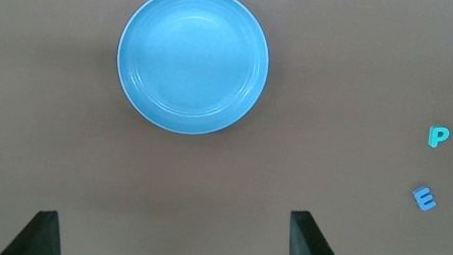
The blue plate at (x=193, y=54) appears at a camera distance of 53.1 centimetres.
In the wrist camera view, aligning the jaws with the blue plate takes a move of 0.1 centimetres to the right and 5.3 centimetres up.
